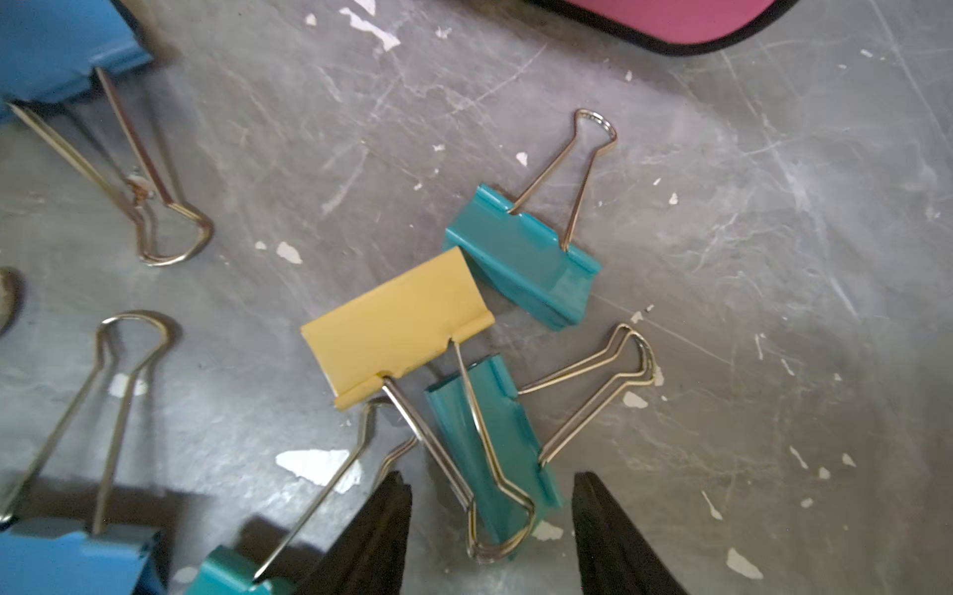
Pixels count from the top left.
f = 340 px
what's the in-plane offset to the yellow clip at (x=388, y=331) from the tool tip's line
Give it in mm. Use a full sentence.
To aim the arm at the yellow clip at (x=388, y=331), jog it 29 millimetres left and 35 millimetres up.
what's the in-plane offset to the teal clip at (x=531, y=263) from the tool tip's line
Give it in mm. Use a full sentence.
To aim the arm at the teal clip at (x=531, y=263), jog it 14 millimetres right and 48 millimetres up.
How much reach is still needed along the approach axis to get level with the yellow clip at (x=388, y=331) (mm)? Use a full sentence.
Projected onto the approach axis, the distance from the fingertips to the yellow clip at (x=388, y=331) comes to 22 millimetres.
Checking: how far is the teal clip at (x=531, y=263) from my camera right now (mm)? Use a full sentence.
From where the picture was taken, the teal clip at (x=531, y=263) is about 112 millimetres away.
